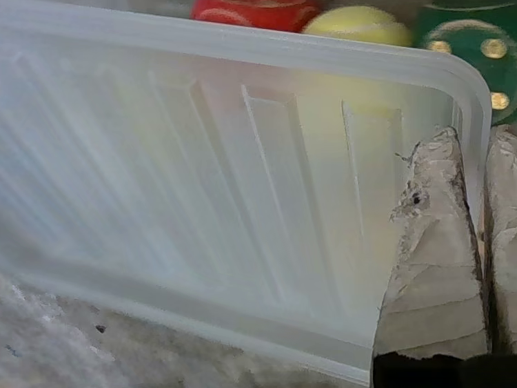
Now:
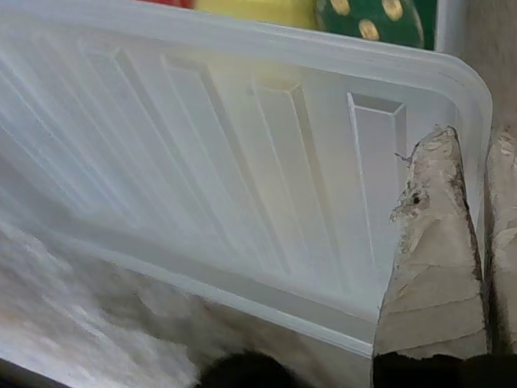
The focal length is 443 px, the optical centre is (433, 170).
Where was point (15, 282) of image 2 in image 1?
[48, 381]
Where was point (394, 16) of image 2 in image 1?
[495, 56]
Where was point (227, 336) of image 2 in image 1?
out of view
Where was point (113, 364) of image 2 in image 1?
out of view
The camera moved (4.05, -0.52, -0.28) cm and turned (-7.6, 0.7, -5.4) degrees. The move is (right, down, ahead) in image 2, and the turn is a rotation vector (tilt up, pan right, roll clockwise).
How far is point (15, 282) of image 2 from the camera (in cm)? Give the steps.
In image 1: (48, 381)
Lens distortion: too large to triangulate
Depth ≈ 61.8 cm
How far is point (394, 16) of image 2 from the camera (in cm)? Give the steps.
In image 1: (495, 56)
Lens distortion: small
Without the rotation = (495, 56) rotated by (7.6, -0.7, 5.4) degrees = (506, -2)
Shift in x = 506 − 394 = 112 px
Pixels from centre = 506 − 433 = 73 px
Depth = (focal length × move right − pixels from centre × move ahead) ÷ shift = (443 × 4.05 − 73 × (-0.28)) ÷ 112 = (1794.15 − (-20.44)) ÷ 112 = 1814.59 ÷ 112 = 16.2 cm
